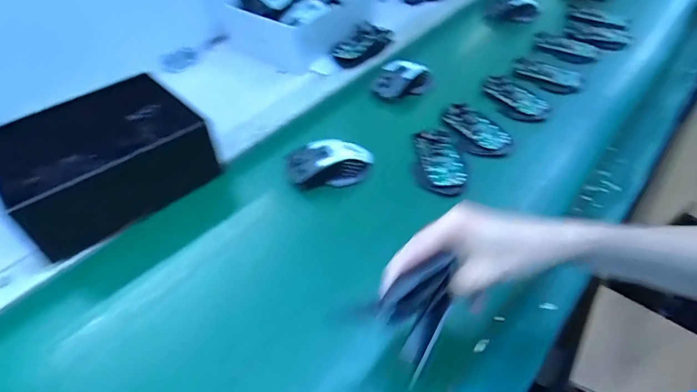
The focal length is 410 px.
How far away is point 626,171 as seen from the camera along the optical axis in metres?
0.541

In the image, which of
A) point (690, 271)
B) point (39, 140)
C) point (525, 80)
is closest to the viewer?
point (690, 271)

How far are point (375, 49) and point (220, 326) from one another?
22.35 inches

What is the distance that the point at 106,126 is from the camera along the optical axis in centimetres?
59.3

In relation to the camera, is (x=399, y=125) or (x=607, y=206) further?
(x=399, y=125)

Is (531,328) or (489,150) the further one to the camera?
(489,150)

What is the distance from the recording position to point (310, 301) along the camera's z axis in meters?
0.474

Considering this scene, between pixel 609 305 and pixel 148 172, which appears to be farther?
pixel 148 172

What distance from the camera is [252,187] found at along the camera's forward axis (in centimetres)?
53.7

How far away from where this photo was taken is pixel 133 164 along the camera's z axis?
564 millimetres

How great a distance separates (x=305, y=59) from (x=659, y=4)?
959mm

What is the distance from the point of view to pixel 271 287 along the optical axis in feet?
1.561

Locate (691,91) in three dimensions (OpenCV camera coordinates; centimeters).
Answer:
(57.0, -17.4, 67.5)

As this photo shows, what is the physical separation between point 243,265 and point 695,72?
0.832 meters

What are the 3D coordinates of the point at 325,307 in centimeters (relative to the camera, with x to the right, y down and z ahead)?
(-2.7, 12.8, 46.9)

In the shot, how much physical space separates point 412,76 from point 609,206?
0.340 m

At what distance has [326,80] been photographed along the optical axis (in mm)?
715

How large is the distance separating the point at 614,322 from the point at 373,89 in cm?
47.1

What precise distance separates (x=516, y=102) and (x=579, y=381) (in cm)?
40.2

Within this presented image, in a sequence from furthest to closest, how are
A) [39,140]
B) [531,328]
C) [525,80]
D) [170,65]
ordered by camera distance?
1. [170,65]
2. [525,80]
3. [39,140]
4. [531,328]

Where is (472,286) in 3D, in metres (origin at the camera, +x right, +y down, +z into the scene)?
(0.094, 0.068, 0.308)

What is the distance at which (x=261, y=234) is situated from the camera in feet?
1.608

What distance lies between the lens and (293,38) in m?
0.673
